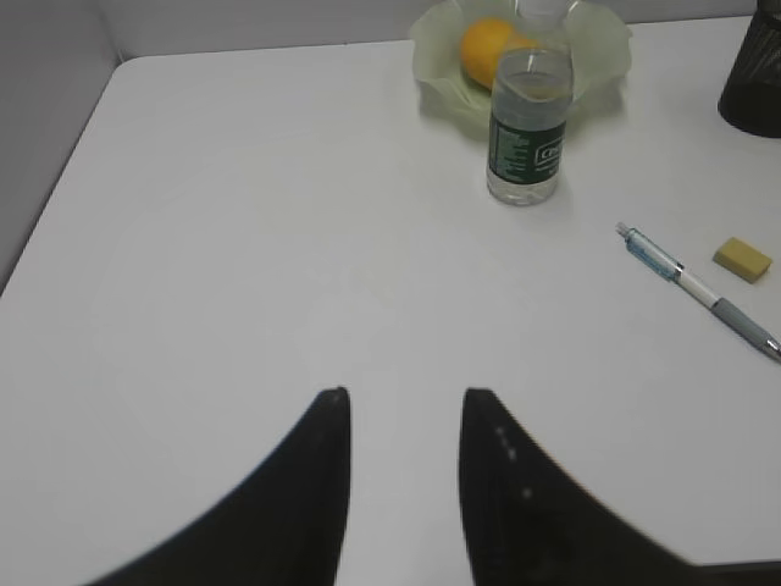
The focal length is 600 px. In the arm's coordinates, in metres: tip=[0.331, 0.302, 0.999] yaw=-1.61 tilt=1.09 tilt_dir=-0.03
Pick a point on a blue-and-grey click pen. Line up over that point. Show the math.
Blue-and-grey click pen: pixel (641, 247)
Going straight down, the gripper lands: below the image
Gap right in the image: about 0.180 m
Gap up in the image: about 0.262 m
Image right, in the arm's axes = (cos(yaw), sin(yaw)) = (cos(-1.61), sin(-1.61)) = (-0.039, -0.999)
Image up, in the arm's axes = (-sin(yaw), cos(yaw)) = (0.999, -0.039)
Move = gap right * image right + gap up * image up = 0.180 * (-0.039, -0.999) + 0.262 * (0.999, -0.039) = (0.255, -0.190) m
Goal = tip + move = (0.331, 0.302) + (0.255, -0.190) = (0.586, 0.112) m
Distance to move = sqrt(0.255^2 + (-0.190)^2) = 0.318 m
Lined up before the move (within 0.02 m)? 0.318 >= 0.02, so no
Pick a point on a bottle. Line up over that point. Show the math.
Bottle: pixel (532, 84)
Going straight down, the gripper lands: below the image
Gap right in the image: about 0.092 m
Gap up in the image: about 0.325 m
Image right, in the arm's axes = (cos(yaw), sin(yaw)) = (cos(-1.61), sin(-1.61)) = (-0.039, -0.999)
Image up, in the arm's axes = (-sin(yaw), cos(yaw)) = (0.999, -0.039)
Move = gap right * image right + gap up * image up = 0.092 * (-0.039, -0.999) + 0.325 * (0.999, -0.039) = (0.321, -0.105) m
Goal = tip + move = (0.331, 0.302) + (0.321, -0.105) = (0.652, 0.197) m
Distance to move = sqrt(0.321^2 + (-0.105)^2) = 0.338 m
Lined up before the move (within 0.02 m)? 0.338 >= 0.02, so no
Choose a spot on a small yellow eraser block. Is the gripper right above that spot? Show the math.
Small yellow eraser block: pixel (738, 256)
Going straight down, the gripper lands: below the image
Gap right in the image: about 0.244 m
Gap up in the image: about 0.246 m
Image right, in the arm's axes = (cos(yaw), sin(yaw)) = (cos(-1.61), sin(-1.61)) = (-0.039, -0.999)
Image up, in the arm's axes = (-sin(yaw), cos(yaw)) = (0.999, -0.039)
Move = gap right * image right + gap up * image up = 0.244 * (-0.039, -0.999) + 0.246 * (0.999, -0.039) = (0.236, -0.253) m
Goal = tip + move = (0.331, 0.302) + (0.236, -0.253) = (0.567, 0.049) m
Distance to move = sqrt(0.236^2 + (-0.253)^2) = 0.346 m
Lined up (within 0.02 m)? 0.346 >= 0.02, so no
